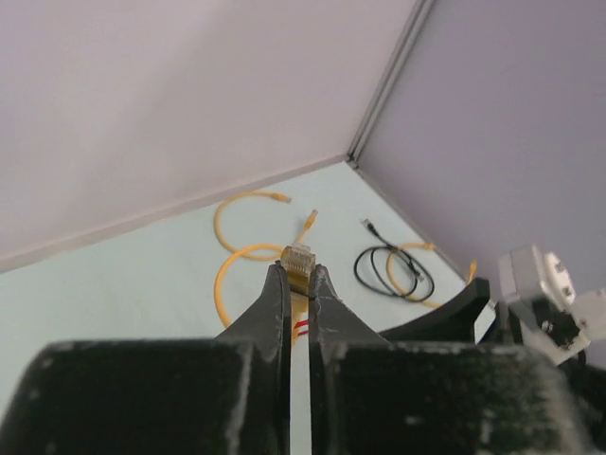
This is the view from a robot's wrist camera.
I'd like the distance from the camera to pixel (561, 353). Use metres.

0.23

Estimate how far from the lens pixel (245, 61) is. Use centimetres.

57

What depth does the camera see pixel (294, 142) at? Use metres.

0.81

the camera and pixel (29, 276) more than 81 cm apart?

No.

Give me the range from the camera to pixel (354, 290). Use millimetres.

708

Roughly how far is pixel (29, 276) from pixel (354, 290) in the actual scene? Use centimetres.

54

